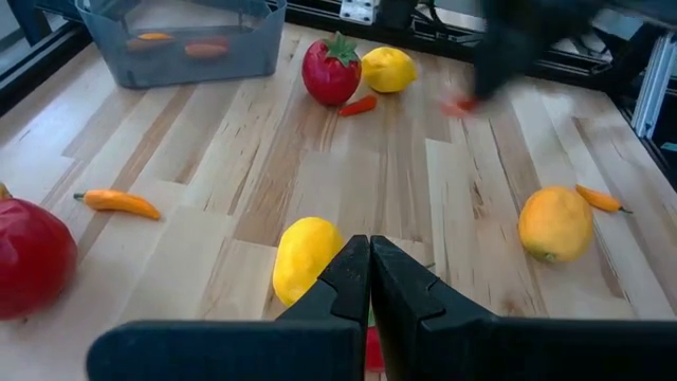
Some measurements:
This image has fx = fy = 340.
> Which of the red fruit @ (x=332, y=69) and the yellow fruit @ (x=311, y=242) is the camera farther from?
red fruit
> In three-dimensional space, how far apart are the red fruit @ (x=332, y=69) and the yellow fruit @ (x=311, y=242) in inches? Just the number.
8.2
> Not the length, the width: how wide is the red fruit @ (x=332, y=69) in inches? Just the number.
2.5
